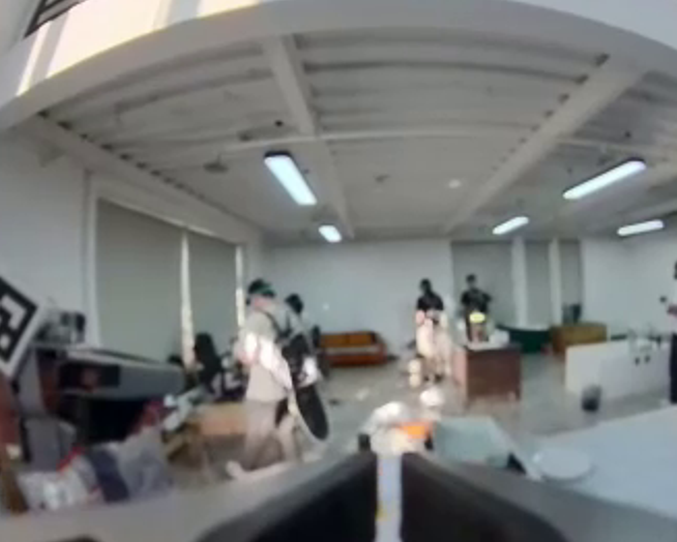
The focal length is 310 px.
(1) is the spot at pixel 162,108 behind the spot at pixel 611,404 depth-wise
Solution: No.
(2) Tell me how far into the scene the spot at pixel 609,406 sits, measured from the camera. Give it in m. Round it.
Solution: 2.6 metres.
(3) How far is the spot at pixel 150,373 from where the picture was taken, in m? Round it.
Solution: 0.2 metres.
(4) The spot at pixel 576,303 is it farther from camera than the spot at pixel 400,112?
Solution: Yes.
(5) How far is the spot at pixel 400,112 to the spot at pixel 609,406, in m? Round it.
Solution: 3.9 metres.
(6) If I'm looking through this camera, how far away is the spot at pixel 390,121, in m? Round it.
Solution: 2.5 metres.
